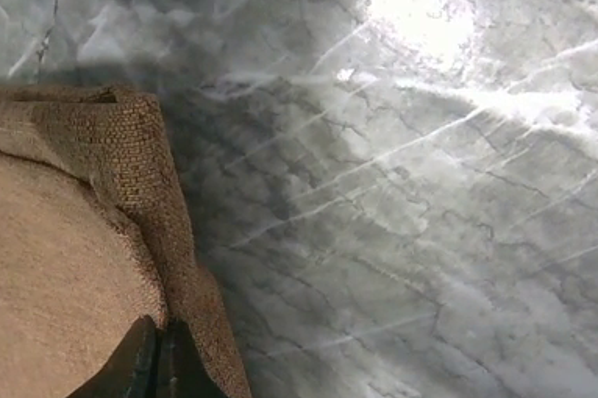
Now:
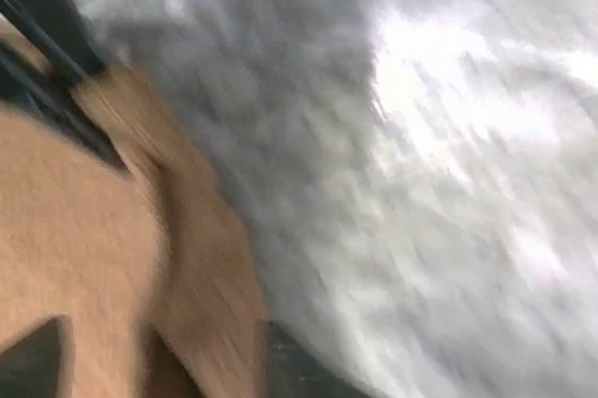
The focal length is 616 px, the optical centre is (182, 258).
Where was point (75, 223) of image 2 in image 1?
[44, 275]
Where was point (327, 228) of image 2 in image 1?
[262, 275]
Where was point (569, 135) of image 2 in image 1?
[474, 172]
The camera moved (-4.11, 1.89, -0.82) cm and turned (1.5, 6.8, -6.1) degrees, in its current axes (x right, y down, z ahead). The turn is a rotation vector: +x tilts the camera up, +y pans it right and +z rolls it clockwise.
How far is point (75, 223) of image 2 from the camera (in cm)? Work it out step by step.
Same point in image 1: (44, 275)
Lens distortion: small
Corrected for the turn = (44, 275) rotated by (-1.5, -6.8, 6.1) degrees = (-37, 273)
Parallax in x = -37 - 75 = -112 px
Pixels from centre = -37 - 182 = -219 px
Depth = (focal length * move right - pixels from centre * move ahead) / parallax = (616 * (-4.11) - (-219) * (-0.82)) / (-112) = (-2531.76 - 179.58) / (-112) = -2711.34 / (-112) = 24.2 cm
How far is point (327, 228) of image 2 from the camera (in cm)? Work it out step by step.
Same point in image 1: (262, 275)
Lens distortion: small
Corrected for the turn = (262, 275) rotated by (-1.5, -6.8, 6.1) degrees = (186, 295)
Parallax in x = 186 - 327 = -141 px
Pixels from centre = 186 - 182 = 4 px
Depth = (focal length * move right - pixels from centre * move ahead) / parallax = (616 * (-4.11) - 4 * (-0.82)) / (-141) = (-2531.76 - (-3.28)) / (-141) = -2528.48 / (-141) = 17.9 cm
